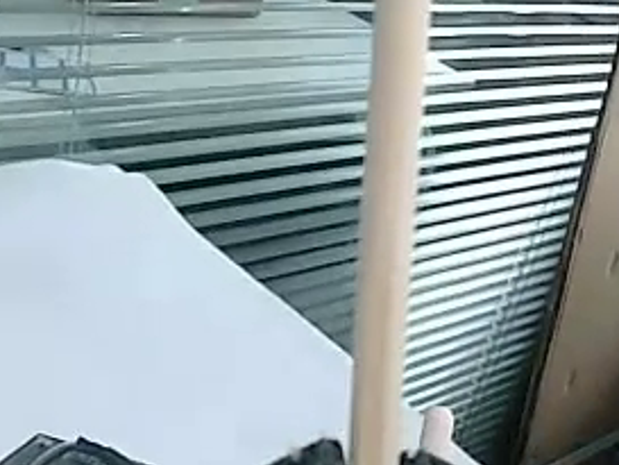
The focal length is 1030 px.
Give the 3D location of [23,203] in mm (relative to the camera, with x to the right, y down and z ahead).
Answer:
(-189, -19, 698)

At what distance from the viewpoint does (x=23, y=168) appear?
738mm

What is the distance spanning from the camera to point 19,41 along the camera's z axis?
0.72 metres

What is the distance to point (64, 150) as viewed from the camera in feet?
2.60

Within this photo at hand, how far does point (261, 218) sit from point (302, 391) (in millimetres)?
389

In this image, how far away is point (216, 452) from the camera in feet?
1.71

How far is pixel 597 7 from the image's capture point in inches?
43.48

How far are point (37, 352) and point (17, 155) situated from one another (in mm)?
246

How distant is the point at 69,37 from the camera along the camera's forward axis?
29.41 inches

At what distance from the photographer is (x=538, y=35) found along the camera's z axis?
1064 millimetres

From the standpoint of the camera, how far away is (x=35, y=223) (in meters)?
0.68

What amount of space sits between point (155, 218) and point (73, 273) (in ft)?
0.30

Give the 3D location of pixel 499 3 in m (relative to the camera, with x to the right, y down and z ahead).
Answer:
(0.187, -0.224, 1.012)

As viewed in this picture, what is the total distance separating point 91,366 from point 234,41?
1.206 feet

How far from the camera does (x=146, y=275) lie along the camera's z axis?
652mm

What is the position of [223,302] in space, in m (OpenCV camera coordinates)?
(-0.053, 0.044, 0.641)

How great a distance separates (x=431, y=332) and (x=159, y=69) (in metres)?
0.50
